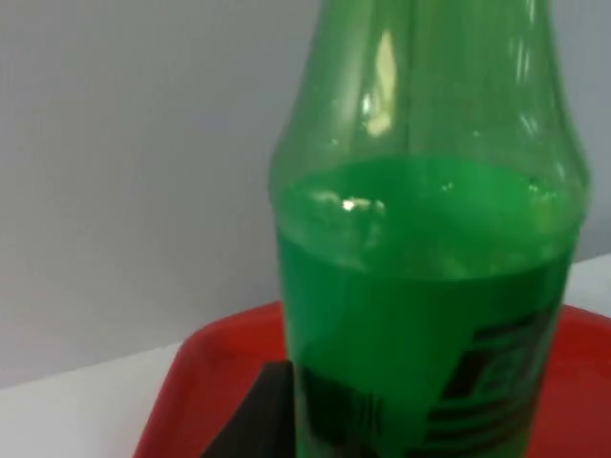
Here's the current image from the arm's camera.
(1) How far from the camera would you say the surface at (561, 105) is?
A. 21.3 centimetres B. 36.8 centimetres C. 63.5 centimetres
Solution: B.
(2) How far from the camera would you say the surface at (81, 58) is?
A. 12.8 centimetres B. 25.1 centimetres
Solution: B.
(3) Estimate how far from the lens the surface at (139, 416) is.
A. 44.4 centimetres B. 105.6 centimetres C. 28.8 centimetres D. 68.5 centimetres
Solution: C.
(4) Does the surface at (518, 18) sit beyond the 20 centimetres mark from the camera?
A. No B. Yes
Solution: B.
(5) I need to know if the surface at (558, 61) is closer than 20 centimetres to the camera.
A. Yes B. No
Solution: B.
